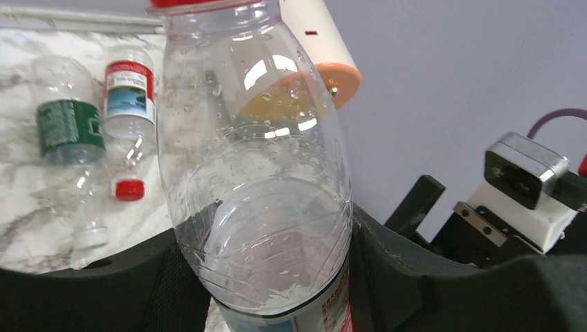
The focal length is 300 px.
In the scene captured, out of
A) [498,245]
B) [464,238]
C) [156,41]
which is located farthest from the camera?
[156,41]

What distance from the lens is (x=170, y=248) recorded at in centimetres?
8.9

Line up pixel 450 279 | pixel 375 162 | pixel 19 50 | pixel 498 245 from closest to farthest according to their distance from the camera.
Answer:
pixel 450 279 → pixel 498 245 → pixel 19 50 → pixel 375 162

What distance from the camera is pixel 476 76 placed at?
0.631 metres

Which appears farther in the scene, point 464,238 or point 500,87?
point 500,87

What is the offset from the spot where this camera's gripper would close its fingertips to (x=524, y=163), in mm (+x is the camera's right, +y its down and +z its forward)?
(155, -23, 43)

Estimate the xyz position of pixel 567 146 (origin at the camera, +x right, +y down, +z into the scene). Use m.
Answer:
(0.545, -0.047, 0.596)

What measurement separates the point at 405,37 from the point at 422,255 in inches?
27.79

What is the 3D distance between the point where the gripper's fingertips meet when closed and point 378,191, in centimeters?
71.6

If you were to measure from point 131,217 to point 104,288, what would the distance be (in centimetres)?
39.1

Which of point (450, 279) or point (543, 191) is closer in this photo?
point (450, 279)

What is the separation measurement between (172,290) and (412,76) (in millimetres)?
723

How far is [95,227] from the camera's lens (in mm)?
322

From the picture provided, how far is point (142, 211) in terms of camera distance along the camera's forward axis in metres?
0.409

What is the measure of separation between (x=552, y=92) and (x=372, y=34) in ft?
1.257

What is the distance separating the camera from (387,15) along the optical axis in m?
0.676

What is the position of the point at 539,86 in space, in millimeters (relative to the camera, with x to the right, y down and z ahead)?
(481, -166, 586)

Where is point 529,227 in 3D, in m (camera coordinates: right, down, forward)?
(0.167, 0.041, 0.212)

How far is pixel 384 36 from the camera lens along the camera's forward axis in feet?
2.271

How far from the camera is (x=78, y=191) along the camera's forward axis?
36.0 centimetres

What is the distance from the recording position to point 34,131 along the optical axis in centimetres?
35.3

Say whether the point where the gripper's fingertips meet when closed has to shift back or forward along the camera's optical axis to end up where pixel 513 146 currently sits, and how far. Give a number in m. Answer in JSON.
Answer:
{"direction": "forward", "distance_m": 0.052}

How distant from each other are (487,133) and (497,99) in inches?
2.91

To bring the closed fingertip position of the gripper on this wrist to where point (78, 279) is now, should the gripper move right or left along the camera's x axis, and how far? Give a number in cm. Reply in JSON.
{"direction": "left", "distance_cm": 2.7}

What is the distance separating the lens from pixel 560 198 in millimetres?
195

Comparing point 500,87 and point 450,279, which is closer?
point 450,279

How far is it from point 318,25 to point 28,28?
400 millimetres
